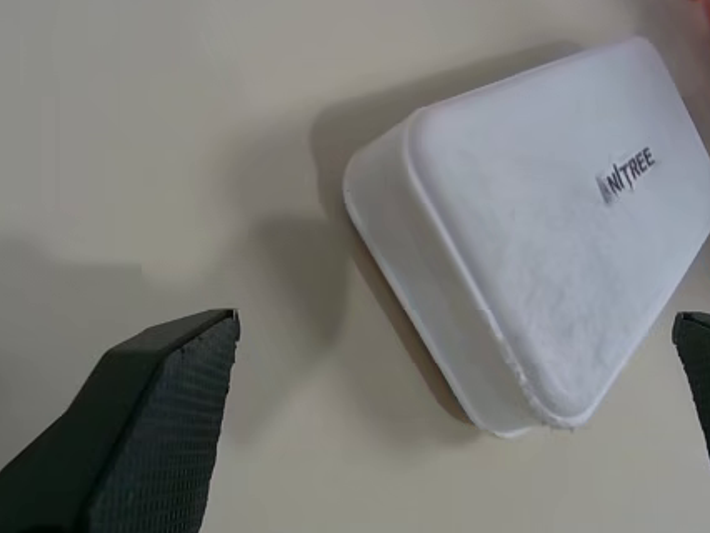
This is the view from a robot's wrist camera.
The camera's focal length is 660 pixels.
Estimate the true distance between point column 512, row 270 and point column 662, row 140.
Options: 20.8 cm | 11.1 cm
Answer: 11.1 cm
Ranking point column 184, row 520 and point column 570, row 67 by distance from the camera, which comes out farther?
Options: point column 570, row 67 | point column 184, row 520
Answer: point column 570, row 67
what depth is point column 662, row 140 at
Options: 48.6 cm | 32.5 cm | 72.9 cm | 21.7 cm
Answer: 21.7 cm
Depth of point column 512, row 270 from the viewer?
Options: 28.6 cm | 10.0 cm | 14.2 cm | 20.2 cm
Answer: 14.2 cm
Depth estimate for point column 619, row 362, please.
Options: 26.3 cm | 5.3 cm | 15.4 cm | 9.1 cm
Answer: 15.4 cm
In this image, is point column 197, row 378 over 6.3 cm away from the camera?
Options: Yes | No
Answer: Yes
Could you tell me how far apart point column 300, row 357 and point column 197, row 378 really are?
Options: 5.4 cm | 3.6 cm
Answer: 5.4 cm
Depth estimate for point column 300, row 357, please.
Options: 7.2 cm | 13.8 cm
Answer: 13.8 cm
